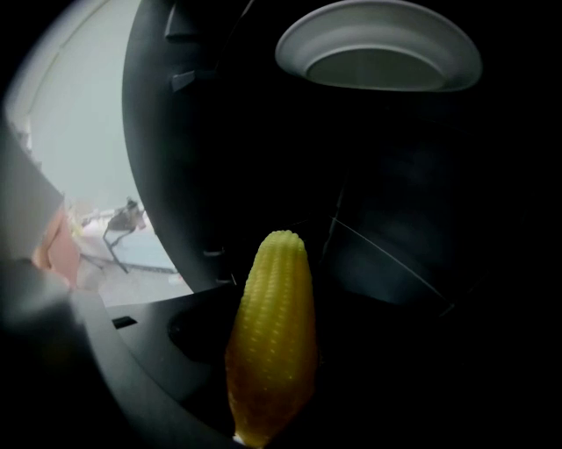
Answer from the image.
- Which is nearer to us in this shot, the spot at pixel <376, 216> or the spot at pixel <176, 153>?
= spot at pixel <176, 153>
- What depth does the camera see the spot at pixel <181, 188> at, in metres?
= 0.120
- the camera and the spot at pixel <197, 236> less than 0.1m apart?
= no
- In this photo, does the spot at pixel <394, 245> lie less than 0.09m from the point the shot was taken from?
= no
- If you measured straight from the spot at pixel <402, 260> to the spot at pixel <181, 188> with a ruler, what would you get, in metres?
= 0.329
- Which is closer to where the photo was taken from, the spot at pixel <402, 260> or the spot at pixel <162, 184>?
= spot at pixel <162, 184>
